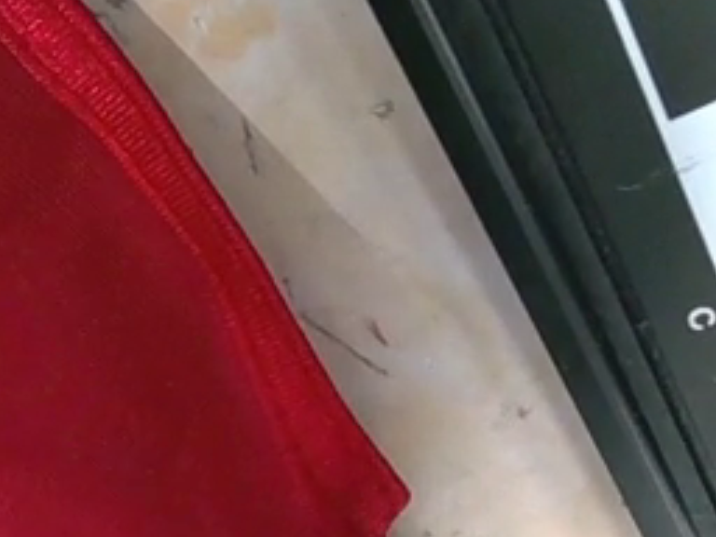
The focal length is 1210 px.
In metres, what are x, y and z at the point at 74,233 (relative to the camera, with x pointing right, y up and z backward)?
(-0.028, 0.003, -0.121)

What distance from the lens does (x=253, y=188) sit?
0.12 metres

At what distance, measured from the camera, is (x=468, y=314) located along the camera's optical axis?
0.13 metres

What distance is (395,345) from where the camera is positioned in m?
0.13

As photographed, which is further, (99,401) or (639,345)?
(99,401)

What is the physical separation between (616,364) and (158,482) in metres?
0.06

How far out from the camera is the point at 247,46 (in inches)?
4.53

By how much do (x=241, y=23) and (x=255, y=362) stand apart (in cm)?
3.4

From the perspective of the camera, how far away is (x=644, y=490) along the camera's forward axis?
113 mm

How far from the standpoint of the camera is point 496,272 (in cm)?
12.4

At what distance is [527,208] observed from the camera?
3.91 inches

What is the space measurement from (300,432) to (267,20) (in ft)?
0.14

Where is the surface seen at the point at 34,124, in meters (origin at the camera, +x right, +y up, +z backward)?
(-0.030, 0.013, -0.116)

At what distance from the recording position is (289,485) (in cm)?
13.4

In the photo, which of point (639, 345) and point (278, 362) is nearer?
point (639, 345)

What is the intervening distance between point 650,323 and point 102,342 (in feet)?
0.18

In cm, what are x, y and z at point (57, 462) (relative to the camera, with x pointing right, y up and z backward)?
(-3.3, -2.2, -13.3)

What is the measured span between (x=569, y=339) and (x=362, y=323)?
0.03 meters

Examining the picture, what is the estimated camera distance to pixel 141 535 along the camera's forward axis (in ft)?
0.45

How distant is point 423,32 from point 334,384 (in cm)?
4.9
